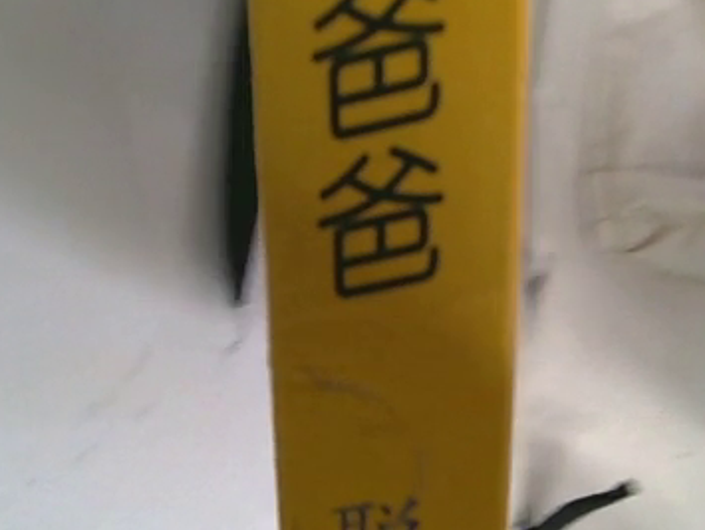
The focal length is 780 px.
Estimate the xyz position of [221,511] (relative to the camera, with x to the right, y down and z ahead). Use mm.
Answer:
(-45, 84, 266)

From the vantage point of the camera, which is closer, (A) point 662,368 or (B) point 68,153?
(B) point 68,153

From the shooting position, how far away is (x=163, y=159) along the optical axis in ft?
0.810

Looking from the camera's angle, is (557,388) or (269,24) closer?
(269,24)

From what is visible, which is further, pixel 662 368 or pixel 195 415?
pixel 662 368

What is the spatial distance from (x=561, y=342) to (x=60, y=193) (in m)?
0.188

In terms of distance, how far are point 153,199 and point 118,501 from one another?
9.5cm

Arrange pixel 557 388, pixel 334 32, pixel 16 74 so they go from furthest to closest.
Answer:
pixel 557 388, pixel 16 74, pixel 334 32

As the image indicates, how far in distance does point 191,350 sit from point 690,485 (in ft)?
0.808

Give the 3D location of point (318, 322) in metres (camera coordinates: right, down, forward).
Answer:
(-0.002, 0.004, 0.048)

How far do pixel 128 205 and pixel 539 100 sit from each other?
0.489ft

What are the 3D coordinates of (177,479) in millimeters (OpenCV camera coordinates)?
(-57, 70, 257)

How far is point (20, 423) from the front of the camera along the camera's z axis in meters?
0.229

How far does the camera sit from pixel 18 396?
22.9cm

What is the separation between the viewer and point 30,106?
0.738 feet

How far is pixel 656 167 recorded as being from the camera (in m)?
0.298

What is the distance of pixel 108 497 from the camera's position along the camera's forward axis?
0.245m

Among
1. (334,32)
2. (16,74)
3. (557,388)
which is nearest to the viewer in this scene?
(334,32)

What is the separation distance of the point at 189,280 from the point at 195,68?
0.067 m

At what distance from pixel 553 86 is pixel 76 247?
174 millimetres

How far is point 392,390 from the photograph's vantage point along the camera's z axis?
48mm

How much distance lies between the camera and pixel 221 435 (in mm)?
265

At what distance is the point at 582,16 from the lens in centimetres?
28.5
